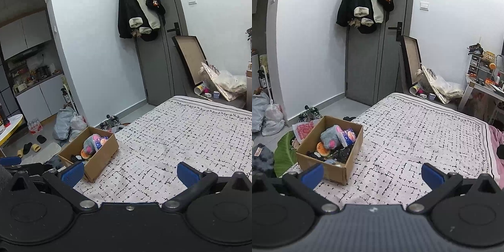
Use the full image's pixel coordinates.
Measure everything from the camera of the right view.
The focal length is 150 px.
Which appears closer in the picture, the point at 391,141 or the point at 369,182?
the point at 369,182

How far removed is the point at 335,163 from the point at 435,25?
140.5cm

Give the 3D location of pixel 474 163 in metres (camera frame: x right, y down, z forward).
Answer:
(0.391, 0.147, 0.501)

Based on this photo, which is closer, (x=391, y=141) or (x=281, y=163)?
(x=391, y=141)

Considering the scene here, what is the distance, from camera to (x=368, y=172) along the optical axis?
0.47m

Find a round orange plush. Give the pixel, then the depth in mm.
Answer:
(322, 148), 481 mm

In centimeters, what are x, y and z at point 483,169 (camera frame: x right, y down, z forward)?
(44.1, 17.9, 48.6)

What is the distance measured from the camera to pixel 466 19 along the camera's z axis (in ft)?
2.89

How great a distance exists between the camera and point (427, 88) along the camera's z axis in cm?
116.4

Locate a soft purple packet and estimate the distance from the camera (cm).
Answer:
(348, 136), 48.9 cm

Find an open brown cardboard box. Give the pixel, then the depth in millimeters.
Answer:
(335, 169), 373 millimeters

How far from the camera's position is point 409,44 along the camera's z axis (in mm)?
1099

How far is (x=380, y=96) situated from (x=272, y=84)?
4.027 feet

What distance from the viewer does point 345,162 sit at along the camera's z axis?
48.2 centimetres

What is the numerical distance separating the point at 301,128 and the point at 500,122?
186.6 centimetres

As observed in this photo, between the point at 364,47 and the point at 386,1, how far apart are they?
63.0 cm

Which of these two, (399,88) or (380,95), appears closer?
(399,88)

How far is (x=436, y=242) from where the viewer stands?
3.7 centimetres

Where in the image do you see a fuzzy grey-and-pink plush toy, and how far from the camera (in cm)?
(331, 138), 47.2 cm

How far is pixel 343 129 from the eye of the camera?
54.4cm

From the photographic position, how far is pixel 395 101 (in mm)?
928
